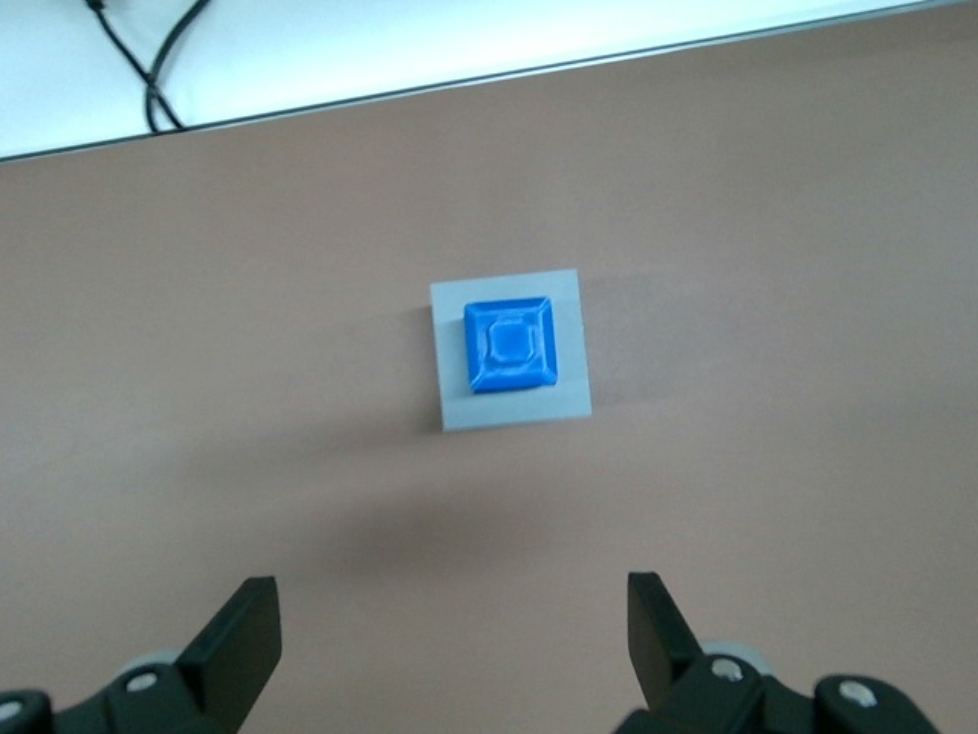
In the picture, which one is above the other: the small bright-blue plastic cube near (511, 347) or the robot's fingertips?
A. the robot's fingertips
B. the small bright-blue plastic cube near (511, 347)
B.
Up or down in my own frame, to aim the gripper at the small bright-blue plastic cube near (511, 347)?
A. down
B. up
B.
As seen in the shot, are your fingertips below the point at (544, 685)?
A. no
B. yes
A.
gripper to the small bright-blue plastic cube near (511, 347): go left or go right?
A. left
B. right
B.
